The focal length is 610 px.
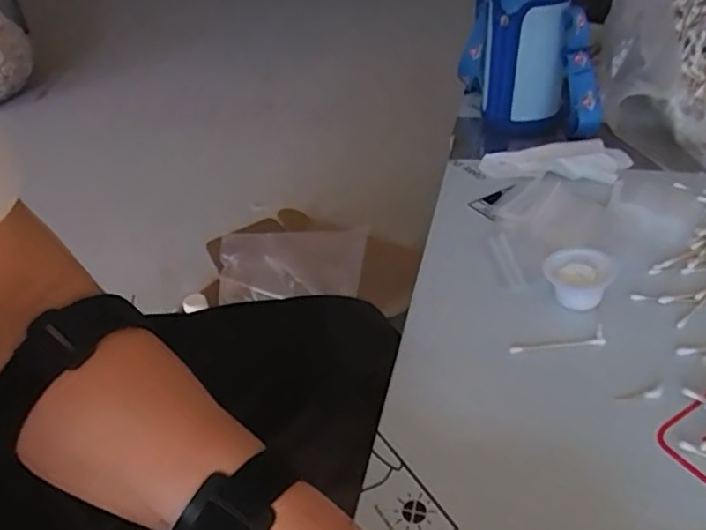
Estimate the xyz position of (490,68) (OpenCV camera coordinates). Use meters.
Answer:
(0.163, -0.232, 0.713)

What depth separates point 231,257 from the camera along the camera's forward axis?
1.16m

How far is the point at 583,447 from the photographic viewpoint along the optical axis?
371 millimetres

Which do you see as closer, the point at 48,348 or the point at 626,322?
the point at 48,348

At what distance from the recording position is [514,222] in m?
0.55

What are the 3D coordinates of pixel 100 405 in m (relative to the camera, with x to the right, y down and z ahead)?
(-0.110, 0.062, 0.273)

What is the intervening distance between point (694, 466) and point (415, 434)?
6.65 inches

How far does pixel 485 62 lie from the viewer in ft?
2.37

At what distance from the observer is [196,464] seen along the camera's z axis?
27.2cm

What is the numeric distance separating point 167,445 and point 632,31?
604 mm

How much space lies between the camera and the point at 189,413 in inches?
11.19

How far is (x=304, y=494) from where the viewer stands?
28.2 centimetres

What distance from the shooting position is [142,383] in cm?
28.1

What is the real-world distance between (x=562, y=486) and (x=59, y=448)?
0.889 feet

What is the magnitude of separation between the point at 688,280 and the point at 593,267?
87 millimetres

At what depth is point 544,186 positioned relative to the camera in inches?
23.41

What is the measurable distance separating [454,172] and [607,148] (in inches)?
6.43

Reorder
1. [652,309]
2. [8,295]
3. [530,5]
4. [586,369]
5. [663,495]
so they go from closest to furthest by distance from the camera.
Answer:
[8,295]
[663,495]
[586,369]
[652,309]
[530,5]

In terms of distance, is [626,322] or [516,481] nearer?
[516,481]

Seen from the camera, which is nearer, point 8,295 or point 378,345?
point 8,295

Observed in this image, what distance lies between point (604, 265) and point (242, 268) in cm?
79.3

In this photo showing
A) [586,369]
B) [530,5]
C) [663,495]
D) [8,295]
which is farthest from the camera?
[530,5]

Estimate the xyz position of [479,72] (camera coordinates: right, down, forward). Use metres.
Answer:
(0.158, -0.240, 0.754)
